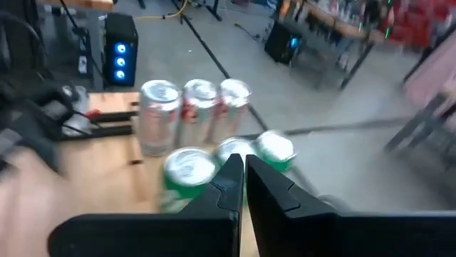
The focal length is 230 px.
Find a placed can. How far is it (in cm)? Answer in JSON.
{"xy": [235, 90], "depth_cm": 40.7}
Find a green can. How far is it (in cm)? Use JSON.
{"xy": [274, 145], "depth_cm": 32.3}
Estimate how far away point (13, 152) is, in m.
0.24
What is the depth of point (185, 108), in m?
0.37
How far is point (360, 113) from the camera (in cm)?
289.5
